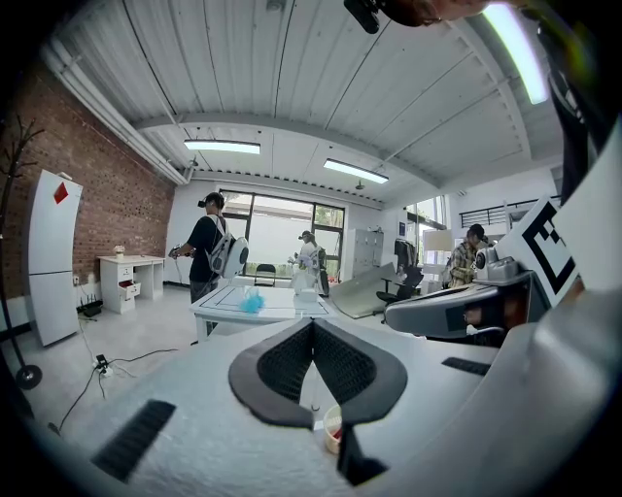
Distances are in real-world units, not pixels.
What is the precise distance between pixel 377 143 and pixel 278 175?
90.16 inches

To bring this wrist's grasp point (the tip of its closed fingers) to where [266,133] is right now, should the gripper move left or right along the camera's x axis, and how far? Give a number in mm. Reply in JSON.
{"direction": "left", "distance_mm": 688}

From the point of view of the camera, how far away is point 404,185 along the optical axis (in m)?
3.017

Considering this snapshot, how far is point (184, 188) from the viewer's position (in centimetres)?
292.4

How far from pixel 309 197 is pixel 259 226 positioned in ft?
4.993

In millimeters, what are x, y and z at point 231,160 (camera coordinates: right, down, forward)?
(-1667, -1779, 2644)

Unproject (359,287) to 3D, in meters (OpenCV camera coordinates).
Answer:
(1.129, 1.014, 3.260)

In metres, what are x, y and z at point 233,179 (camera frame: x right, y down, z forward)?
(-1.870, -1.596, 3.167)

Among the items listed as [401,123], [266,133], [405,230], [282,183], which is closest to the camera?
[401,123]

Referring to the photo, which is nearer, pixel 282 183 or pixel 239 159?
pixel 239 159

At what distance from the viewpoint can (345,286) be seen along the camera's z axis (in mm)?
3269

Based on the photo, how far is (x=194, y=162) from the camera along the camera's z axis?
2009mm

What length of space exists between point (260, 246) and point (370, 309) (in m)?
2.965

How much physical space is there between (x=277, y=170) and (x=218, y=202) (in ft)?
7.092

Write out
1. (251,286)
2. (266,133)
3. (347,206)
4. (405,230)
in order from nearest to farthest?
(251,286) → (266,133) → (347,206) → (405,230)

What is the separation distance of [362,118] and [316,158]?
117.2 centimetres

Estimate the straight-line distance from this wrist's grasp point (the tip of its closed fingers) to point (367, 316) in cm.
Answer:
297.8

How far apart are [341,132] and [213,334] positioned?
265.1 cm

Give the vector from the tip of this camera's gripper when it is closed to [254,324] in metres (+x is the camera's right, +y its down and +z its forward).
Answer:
(-0.291, 0.350, 0.547)

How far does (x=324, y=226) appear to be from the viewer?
13.629 ft

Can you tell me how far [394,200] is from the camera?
3.812m

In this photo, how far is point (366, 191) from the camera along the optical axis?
12.140 feet

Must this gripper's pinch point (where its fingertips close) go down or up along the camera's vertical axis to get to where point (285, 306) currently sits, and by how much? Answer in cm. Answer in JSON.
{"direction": "down", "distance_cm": 32.5}

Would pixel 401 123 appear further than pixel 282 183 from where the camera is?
No

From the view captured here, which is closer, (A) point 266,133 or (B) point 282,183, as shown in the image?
(A) point 266,133

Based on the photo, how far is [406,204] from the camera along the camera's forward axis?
3.422 metres

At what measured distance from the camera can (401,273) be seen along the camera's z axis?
155.98 inches
